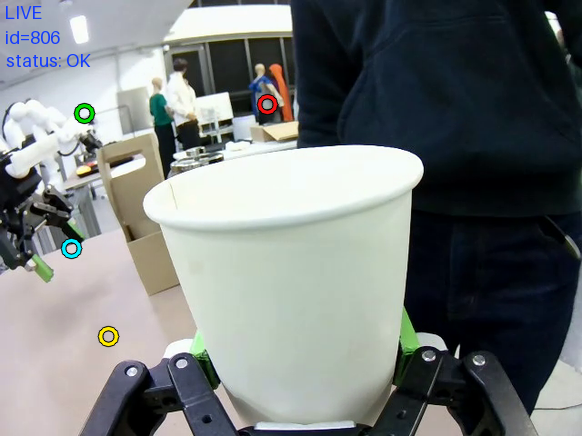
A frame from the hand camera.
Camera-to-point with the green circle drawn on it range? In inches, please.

192.1 in

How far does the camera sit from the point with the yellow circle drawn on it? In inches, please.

14.8 in

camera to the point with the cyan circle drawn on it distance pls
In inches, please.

27.3 in

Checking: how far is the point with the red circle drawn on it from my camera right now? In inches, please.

211.7 in

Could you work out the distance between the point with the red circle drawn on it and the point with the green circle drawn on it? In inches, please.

131.4 in

